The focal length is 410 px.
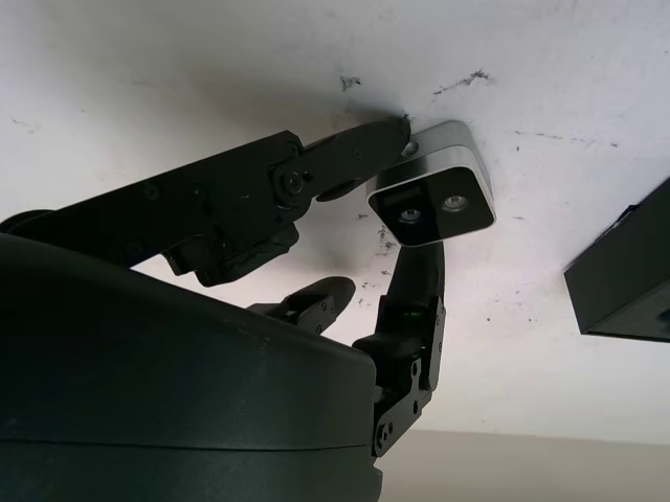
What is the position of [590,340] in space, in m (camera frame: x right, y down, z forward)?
(0.184, 0.065, 0.303)

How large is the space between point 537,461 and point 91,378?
2.419 ft

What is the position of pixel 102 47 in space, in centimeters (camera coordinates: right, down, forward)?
(-7.7, -6.5, 12.9)

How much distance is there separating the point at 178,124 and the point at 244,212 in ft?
0.28

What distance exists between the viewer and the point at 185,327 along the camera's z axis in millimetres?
58

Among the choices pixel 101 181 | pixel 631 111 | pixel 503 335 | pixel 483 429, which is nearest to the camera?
pixel 631 111

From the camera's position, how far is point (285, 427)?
0.07m

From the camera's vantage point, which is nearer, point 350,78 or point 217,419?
point 217,419

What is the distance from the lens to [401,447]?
0.62 metres

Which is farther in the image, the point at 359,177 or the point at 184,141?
the point at 184,141

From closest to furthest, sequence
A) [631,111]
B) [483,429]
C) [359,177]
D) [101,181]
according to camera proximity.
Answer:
[359,177] → [631,111] → [101,181] → [483,429]

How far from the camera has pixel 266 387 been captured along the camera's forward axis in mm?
68

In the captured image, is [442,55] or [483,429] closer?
[442,55]

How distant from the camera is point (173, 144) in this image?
0.16 m

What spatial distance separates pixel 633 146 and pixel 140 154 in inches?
7.53

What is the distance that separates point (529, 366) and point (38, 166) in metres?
0.38

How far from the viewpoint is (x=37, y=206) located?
203 mm

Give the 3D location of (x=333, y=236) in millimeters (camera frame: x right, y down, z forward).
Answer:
(-5, -8, 210)

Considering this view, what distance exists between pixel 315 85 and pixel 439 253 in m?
0.08

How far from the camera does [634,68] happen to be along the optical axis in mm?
125

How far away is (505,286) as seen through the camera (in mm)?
242

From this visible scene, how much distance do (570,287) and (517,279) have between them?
0.095 ft

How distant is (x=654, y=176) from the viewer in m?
0.16
